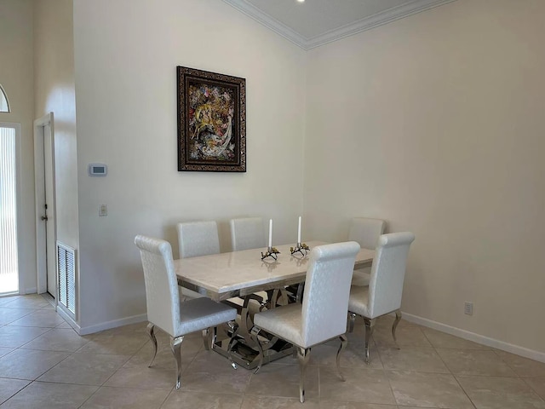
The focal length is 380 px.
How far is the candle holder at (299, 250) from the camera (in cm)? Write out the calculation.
Edge pixels: (290, 248), (309, 250)
True size ≈ 18.3 cm
Size in pixels = √((309 − 290)² + (250 − 248)²) = 19 px
Depth = focal length × true size / size in pixels = 380 × 18.3 / 19 = 366.0 cm
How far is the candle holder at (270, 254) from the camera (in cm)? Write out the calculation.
Edge pixels: (260, 253), (280, 253)
True size ≈ 16.9 cm
Size in pixels = 280 − 260 = 20 px
Depth = focal length × true size / size in pixels = 380 × 16.9 / 20 = 321.1 cm
